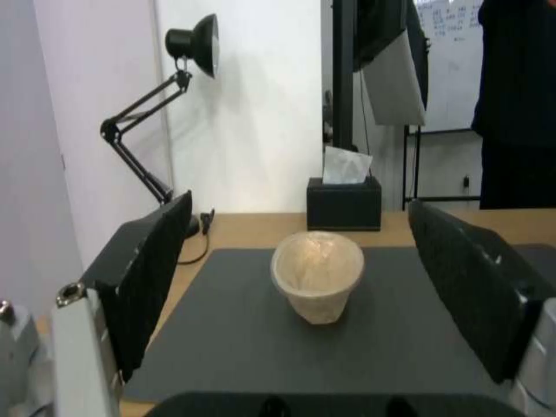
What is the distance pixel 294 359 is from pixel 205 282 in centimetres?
25.7

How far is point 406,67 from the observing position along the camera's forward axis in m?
1.697

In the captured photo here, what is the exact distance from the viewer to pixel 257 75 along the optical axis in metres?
0.893

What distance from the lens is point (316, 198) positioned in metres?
0.764

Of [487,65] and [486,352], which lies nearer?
[486,352]

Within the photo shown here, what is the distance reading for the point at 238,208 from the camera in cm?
97.4

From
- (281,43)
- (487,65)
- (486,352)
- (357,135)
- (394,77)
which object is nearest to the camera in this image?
(486,352)

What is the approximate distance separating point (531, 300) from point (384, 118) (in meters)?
2.169

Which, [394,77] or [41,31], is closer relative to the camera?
[41,31]

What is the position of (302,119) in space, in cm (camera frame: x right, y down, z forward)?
(8.0, -21.5, 89.3)

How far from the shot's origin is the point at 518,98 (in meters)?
1.114

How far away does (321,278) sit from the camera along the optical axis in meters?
0.515

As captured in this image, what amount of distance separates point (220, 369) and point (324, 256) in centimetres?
24.5

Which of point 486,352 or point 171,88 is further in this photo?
point 171,88

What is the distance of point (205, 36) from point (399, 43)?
1.377 metres

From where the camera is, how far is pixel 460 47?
2515mm

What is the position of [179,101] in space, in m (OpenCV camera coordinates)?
(-0.327, -0.273, 0.948)

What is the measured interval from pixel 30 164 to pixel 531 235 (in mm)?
1412

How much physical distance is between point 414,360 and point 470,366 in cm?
6.6

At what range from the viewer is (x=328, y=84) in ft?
9.332

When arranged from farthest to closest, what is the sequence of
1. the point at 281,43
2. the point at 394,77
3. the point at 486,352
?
the point at 394,77, the point at 281,43, the point at 486,352

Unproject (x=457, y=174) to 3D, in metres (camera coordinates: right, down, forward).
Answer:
(1.791, -0.267, 2.775)

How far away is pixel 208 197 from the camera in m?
0.986
